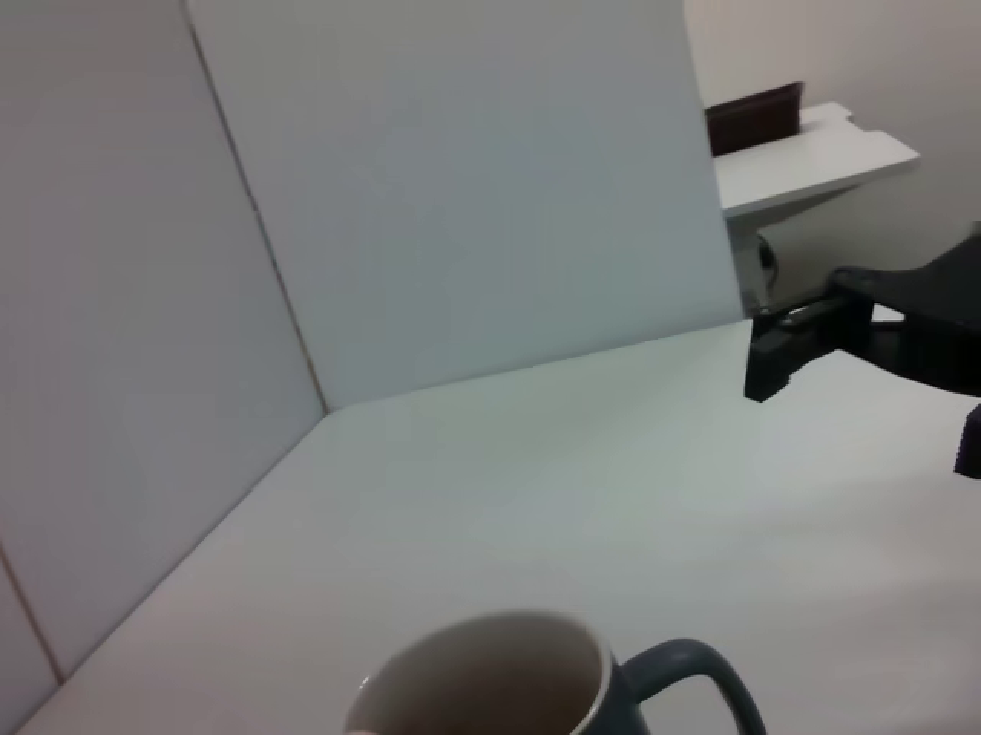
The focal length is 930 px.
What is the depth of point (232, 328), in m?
0.76
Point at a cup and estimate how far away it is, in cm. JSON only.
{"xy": [509, 672], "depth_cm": 29.0}
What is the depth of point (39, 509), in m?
0.54
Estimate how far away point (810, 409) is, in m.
0.58
